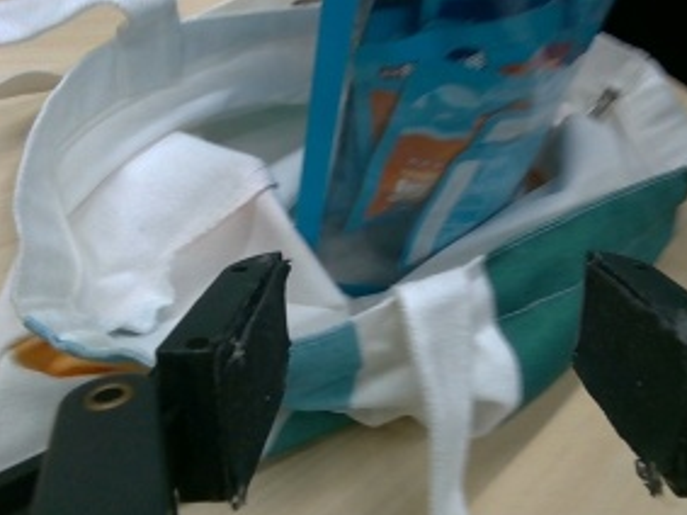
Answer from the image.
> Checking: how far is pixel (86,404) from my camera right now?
6.6 centimetres
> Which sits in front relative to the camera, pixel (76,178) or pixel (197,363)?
Pixel (197,363)
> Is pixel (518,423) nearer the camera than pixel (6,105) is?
Yep
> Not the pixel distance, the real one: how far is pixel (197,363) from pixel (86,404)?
1.4 centimetres
